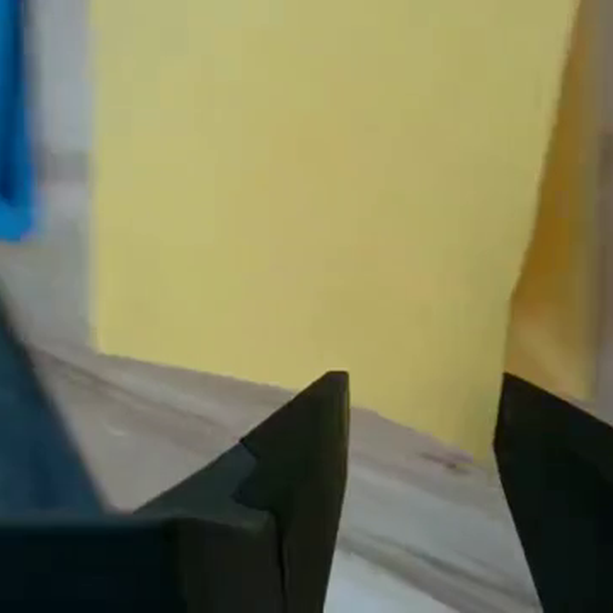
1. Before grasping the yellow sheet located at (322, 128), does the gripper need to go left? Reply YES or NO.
YES
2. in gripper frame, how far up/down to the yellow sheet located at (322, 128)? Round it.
For the arm to point straight at the yellow sheet located at (322, 128), its up/down shift in the gripper's frame is 0.05 m up.
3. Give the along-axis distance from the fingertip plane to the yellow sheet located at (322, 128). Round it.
Along the gripper's pointing direction, the yellow sheet located at (322, 128) lies ahead of the fingertips by 0.09 m.
